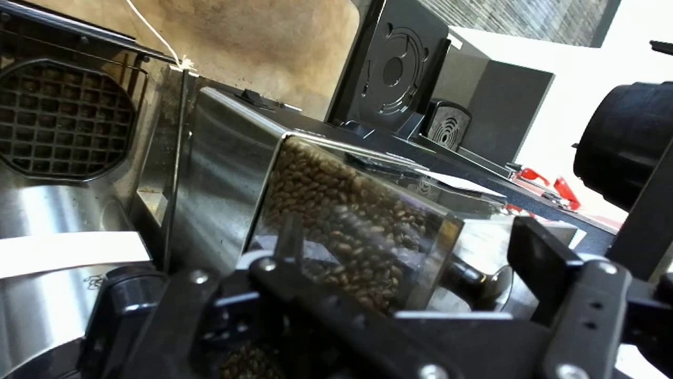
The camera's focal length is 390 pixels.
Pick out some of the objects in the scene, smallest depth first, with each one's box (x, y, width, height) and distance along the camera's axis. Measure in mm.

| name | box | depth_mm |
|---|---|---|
| black cylindrical object | [440, 255, 74, 57] | 196 |
| coffee bean dispenser | [247, 135, 216, 179] | 210 |
| black metal grate | [0, 58, 135, 121] | 329 |
| black cylindrical object | [574, 82, 99, 129] | 410 |
| wooden board | [32, 0, 327, 119] | 562 |
| red clip | [554, 176, 27, 35] | 613 |
| dark gray box | [433, 41, 121, 125] | 882 |

